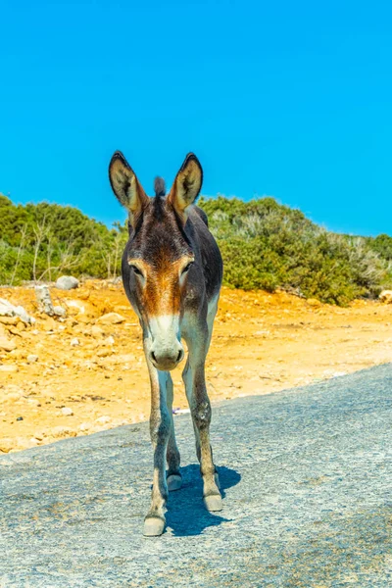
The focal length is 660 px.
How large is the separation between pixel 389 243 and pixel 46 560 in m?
46.5

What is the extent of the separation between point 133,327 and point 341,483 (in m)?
11.5

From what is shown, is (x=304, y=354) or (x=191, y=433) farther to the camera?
(x=304, y=354)

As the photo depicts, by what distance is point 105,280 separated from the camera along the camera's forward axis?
70.5ft

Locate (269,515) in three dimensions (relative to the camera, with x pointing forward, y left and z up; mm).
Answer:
(5125, -574, -1721)

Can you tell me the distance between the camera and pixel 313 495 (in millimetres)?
5551

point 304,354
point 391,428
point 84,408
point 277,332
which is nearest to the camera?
point 391,428

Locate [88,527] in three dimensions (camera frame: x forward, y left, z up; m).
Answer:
(5.25, 0.85, -1.85)

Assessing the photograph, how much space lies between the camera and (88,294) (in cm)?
1858

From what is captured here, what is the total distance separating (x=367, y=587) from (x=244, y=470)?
282 centimetres

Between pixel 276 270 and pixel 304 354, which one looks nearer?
pixel 304 354

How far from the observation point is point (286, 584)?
12.7 feet

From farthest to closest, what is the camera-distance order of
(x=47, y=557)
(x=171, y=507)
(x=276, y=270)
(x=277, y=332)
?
1. (x=276, y=270)
2. (x=277, y=332)
3. (x=171, y=507)
4. (x=47, y=557)

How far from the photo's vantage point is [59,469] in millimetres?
7195

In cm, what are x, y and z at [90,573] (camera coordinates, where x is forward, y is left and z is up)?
(427, 68, -181)

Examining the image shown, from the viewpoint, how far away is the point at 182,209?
505cm

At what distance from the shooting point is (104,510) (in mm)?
5684

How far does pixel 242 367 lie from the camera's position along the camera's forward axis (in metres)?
13.6

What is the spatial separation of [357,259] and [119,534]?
75.7 feet

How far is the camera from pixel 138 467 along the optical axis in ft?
22.9

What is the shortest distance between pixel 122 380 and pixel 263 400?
3.24 metres

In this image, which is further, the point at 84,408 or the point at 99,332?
the point at 99,332

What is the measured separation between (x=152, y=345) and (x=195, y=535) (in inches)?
61.3
